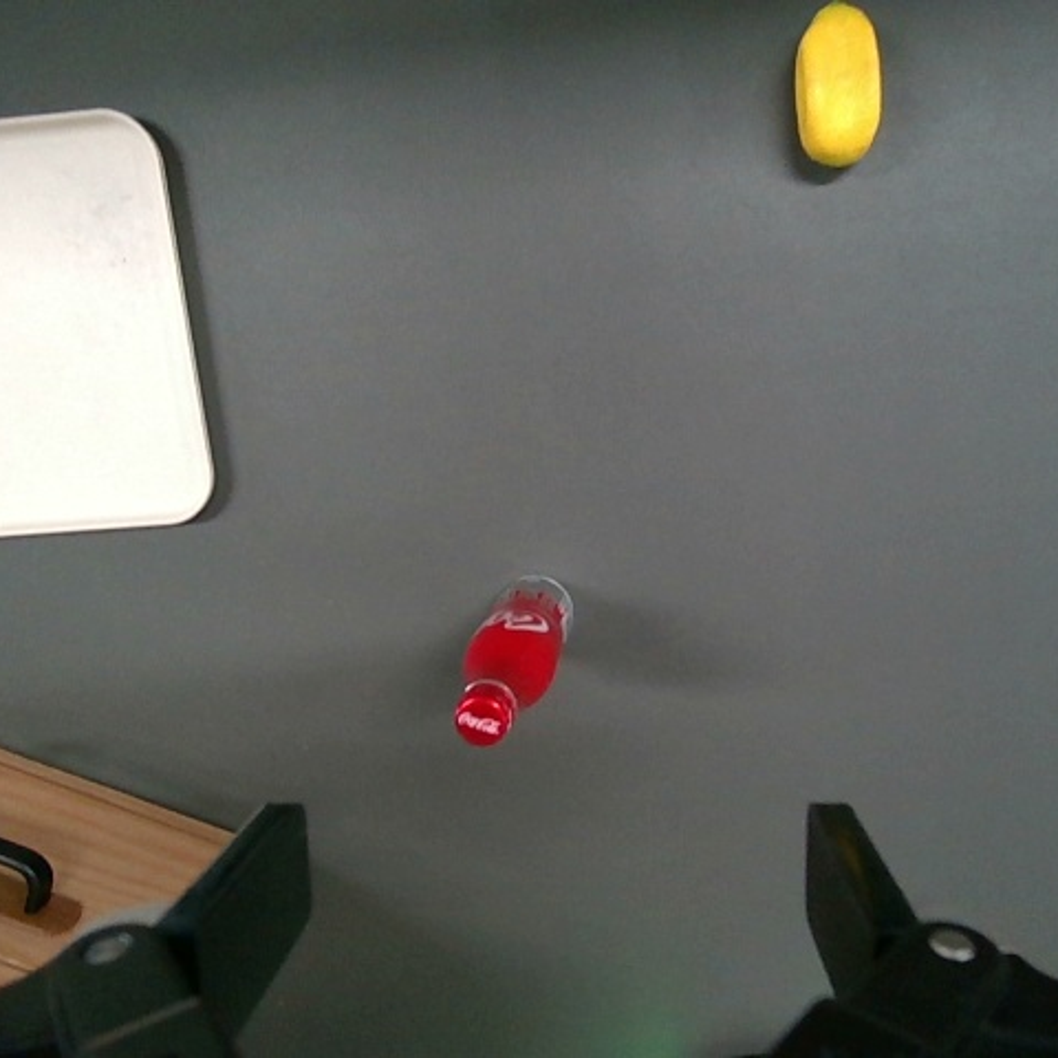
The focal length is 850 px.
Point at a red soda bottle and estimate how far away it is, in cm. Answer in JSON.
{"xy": [514, 662], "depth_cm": 45.5}
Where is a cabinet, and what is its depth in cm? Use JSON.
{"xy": [18, 851], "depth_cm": 52.9}
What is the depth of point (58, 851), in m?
0.57
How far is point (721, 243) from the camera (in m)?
0.54
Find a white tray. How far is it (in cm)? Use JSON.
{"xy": [18, 331], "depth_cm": 57.5}
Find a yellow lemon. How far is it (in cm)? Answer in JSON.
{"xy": [838, 84], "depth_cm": 46.7}
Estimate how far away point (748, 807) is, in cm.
61.6
